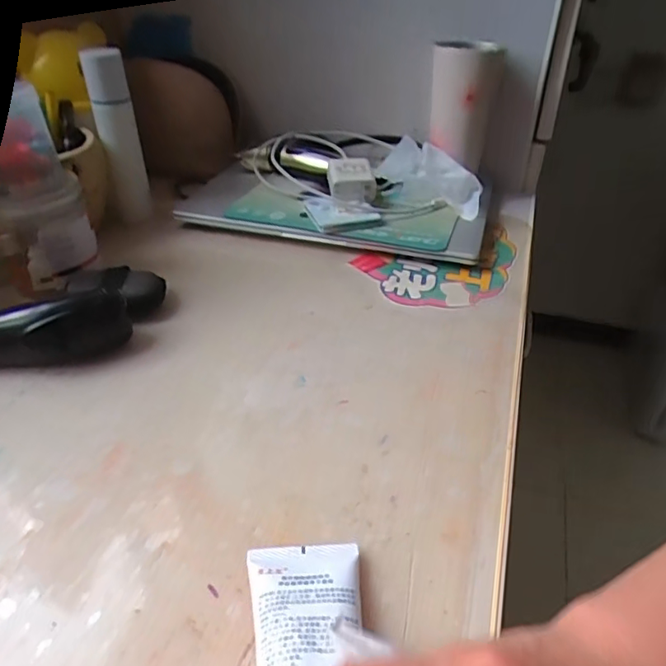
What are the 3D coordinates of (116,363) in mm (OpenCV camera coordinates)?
(-171, 24, 418)

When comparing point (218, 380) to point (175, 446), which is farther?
point (218, 380)

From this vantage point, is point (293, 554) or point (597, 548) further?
point (597, 548)

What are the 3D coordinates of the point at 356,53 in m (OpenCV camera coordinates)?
(0.026, -0.312, 0.590)

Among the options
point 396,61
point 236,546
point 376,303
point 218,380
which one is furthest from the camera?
point 396,61

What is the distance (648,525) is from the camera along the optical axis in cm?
134.8

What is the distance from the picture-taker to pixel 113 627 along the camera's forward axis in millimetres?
269

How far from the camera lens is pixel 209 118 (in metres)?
0.648

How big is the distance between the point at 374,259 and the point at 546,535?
1133 mm

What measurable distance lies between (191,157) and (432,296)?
362 millimetres

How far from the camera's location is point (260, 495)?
33.2cm

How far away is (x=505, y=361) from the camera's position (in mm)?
436

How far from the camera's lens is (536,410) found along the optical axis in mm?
1278

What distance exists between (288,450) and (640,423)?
1.164 metres

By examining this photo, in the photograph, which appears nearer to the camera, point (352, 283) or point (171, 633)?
point (171, 633)

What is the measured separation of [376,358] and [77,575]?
25.5 centimetres

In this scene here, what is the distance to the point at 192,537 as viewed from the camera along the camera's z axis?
1.025 feet

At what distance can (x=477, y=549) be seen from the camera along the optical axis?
0.307 m

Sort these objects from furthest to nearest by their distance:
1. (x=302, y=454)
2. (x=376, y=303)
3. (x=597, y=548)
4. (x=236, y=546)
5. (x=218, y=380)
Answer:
(x=597, y=548) > (x=376, y=303) > (x=218, y=380) > (x=302, y=454) > (x=236, y=546)

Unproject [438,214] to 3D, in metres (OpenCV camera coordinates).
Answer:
(0.118, -0.132, 0.591)

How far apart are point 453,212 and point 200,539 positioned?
17.35 inches

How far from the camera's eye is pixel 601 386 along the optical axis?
1.225m

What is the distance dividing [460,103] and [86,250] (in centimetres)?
55.8
